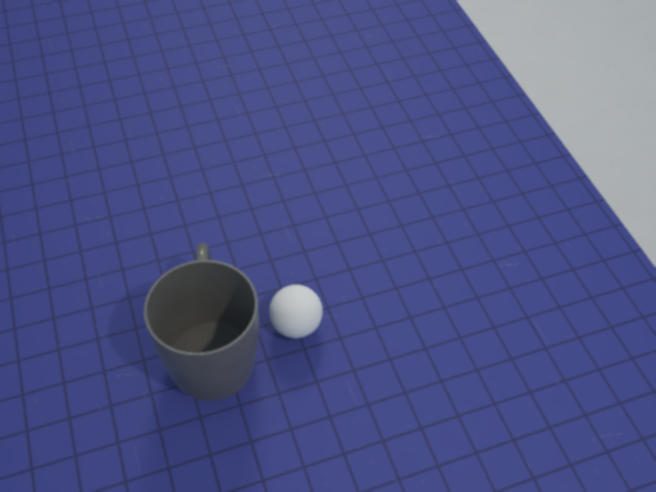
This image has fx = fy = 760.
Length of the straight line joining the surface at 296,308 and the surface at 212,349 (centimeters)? Around 7.7 cm
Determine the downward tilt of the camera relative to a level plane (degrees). Around 53°
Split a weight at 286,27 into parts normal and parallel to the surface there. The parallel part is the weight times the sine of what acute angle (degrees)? Around 0°
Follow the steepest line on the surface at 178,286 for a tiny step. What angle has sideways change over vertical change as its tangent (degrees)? Around 2°
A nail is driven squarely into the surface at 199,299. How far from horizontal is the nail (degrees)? Around 5°
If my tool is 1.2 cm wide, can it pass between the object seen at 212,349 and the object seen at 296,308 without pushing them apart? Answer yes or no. Yes
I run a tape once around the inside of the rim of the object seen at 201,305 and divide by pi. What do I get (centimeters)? Around 7.7 cm
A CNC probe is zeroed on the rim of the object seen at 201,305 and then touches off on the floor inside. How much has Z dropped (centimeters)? Around 7.6 cm
